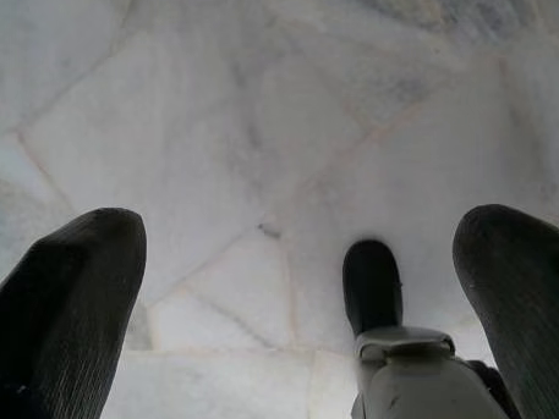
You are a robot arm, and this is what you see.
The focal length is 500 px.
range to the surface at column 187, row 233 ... 66.6cm.
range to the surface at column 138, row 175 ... 67.1cm.
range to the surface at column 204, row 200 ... 66.4cm.
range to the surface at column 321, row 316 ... 65.2cm.
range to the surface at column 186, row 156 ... 66.5cm.
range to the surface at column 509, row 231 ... 8.9cm.
